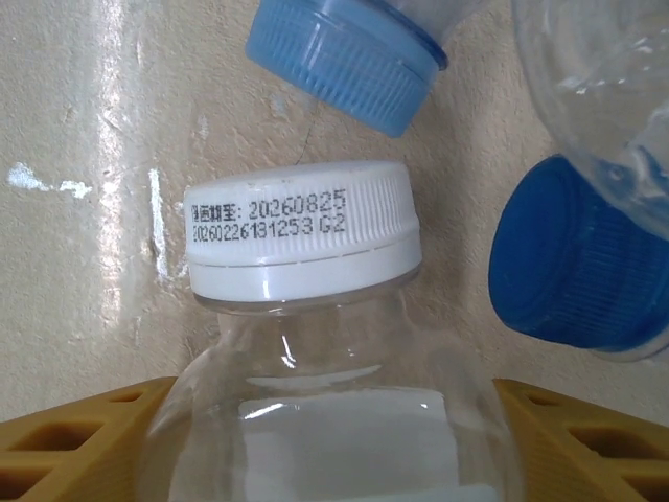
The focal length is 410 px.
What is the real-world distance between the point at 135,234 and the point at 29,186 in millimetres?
27

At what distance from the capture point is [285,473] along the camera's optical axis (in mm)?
63

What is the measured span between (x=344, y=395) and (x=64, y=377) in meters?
0.079

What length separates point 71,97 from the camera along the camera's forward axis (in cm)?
9.2

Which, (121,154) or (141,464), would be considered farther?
(121,154)

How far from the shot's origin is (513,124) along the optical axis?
9.2 cm

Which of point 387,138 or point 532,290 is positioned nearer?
point 532,290

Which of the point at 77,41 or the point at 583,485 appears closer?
the point at 583,485

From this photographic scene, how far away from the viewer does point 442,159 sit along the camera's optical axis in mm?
94

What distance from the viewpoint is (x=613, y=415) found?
0.238 feet

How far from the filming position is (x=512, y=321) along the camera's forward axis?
74 mm

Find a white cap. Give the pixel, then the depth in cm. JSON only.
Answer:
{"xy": [304, 232], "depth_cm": 5.6}

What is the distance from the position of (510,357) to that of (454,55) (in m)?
0.073

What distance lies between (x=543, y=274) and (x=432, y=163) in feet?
0.124

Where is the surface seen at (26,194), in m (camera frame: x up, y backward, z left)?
(0.013, -0.096, 0.072)

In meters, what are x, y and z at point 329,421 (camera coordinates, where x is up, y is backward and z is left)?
(-0.028, -0.066, 0.000)

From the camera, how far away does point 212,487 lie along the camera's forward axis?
0.211 ft

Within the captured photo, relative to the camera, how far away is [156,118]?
0.303 ft
